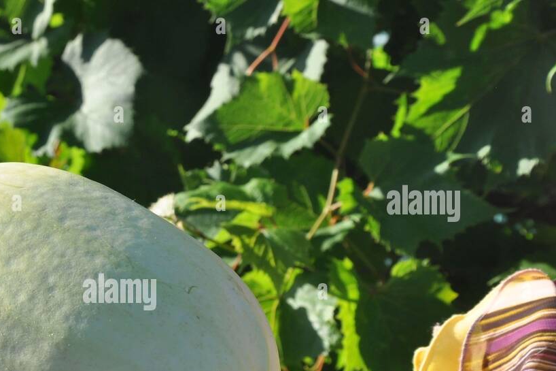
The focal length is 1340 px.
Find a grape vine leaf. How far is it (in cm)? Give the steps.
Position in the image: (237, 74)
Edges: (184, 127), (327, 43)
Apparent size = √((327 − 184)² + (127 − 43)²) = 166 px
Physical size ≈ 10.7 cm
Distance = focal length × physical size ÷ apparent size = 1340 × 10.7 ÷ 166 = 86.4 cm
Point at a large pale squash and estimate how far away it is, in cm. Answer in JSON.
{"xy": [67, 351], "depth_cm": 66.7}
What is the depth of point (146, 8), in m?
0.918
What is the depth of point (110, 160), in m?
0.937
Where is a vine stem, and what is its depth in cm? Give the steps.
Position in the image: (342, 150)
Edges: (310, 238), (370, 54)
Apparent size = √((370 − 310)² + (238 − 54)²) = 194 px
Physical size ≈ 11.9 cm
Distance = focal length × physical size ÷ apparent size = 1340 × 11.9 ÷ 194 = 82.2 cm
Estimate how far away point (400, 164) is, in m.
0.810
